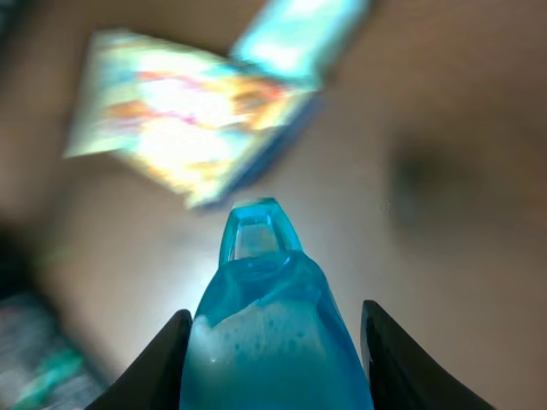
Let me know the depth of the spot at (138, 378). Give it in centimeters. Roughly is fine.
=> 6
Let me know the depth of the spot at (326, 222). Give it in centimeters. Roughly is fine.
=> 33
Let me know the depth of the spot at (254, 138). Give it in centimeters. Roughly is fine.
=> 32
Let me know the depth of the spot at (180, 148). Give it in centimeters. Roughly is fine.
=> 34
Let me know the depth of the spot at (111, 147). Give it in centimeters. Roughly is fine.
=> 36
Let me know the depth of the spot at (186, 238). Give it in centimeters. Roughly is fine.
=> 38
